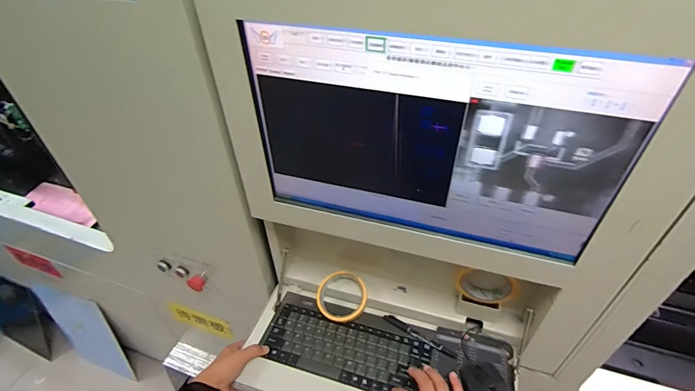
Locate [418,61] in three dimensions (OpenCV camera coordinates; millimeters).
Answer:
(69, -131, 376)

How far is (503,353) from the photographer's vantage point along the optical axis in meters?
0.622

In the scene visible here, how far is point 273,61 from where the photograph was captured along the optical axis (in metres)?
0.425

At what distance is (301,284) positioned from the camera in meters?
0.728

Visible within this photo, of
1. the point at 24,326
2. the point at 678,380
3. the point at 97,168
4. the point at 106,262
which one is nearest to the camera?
the point at 678,380

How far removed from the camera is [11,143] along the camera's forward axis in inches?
42.89

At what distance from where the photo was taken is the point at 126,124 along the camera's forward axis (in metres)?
1.085

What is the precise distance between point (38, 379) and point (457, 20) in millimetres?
1764

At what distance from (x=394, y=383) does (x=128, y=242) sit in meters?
1.036

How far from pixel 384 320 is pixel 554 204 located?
0.369m

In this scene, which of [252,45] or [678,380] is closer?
[252,45]

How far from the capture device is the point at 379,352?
629mm

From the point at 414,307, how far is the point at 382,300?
0.059 metres

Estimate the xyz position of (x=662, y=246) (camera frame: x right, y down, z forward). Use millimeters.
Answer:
(336, 55, 402)

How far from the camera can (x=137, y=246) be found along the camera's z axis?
4.122ft

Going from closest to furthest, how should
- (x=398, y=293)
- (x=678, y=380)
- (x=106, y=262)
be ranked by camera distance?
1. (x=398, y=293)
2. (x=678, y=380)
3. (x=106, y=262)

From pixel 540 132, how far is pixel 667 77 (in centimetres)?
10.2

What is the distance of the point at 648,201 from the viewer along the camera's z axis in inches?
15.06

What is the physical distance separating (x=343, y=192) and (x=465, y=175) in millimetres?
183

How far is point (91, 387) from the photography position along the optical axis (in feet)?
4.546

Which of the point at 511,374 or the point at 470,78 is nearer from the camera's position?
the point at 470,78

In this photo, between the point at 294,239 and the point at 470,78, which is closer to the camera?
the point at 470,78

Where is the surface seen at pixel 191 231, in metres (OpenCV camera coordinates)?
(-0.564, 0.130, 1.383)
